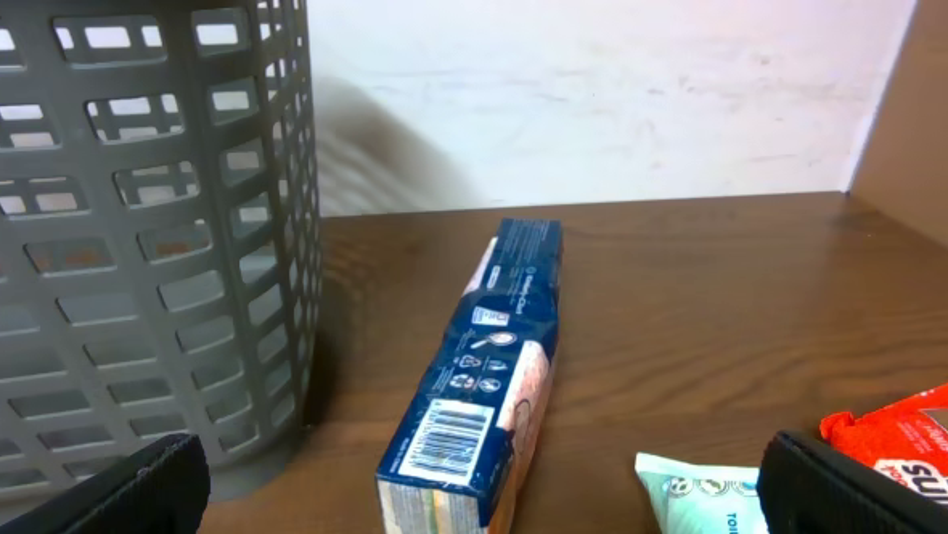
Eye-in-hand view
To be level with the packet located at [927, 441], the gripper must still advance one hundred forty-two millimetres.
The sideways correction needed to align the end effector with the packet located at [927, 441] is two hundred thirty millimetres right.
